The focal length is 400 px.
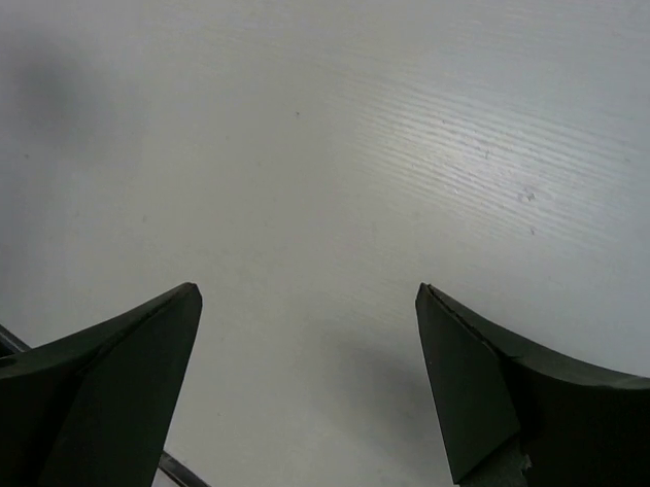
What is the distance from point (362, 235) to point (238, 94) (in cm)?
16.8

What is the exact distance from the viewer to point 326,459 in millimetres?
321

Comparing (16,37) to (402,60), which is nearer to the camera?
(402,60)

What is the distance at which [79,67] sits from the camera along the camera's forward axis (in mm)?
436

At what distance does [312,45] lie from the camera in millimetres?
327

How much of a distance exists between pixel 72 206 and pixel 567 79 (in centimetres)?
47.4

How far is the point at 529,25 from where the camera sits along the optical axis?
266 millimetres

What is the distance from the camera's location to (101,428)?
0.277 feet

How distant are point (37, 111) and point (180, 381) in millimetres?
481

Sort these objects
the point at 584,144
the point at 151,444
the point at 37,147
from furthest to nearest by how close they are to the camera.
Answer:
the point at 37,147 > the point at 584,144 > the point at 151,444

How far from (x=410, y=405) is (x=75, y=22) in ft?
1.682

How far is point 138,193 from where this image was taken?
40.1cm

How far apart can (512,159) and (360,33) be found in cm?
15.0

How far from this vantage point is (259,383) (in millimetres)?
345

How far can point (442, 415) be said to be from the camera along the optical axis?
0.120m

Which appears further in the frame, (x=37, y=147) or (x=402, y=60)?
(x=37, y=147)

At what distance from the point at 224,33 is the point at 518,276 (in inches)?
12.51

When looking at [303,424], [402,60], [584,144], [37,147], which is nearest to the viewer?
[584,144]

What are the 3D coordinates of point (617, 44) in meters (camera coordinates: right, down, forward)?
(0.180, -0.122, 0.247)

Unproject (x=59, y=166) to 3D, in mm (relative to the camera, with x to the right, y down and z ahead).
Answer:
(-298, -87, 449)

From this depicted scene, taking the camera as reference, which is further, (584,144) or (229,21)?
(229,21)

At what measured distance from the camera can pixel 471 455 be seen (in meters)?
0.096

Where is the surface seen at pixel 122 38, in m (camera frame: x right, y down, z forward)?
(-0.208, -0.210, 0.411)
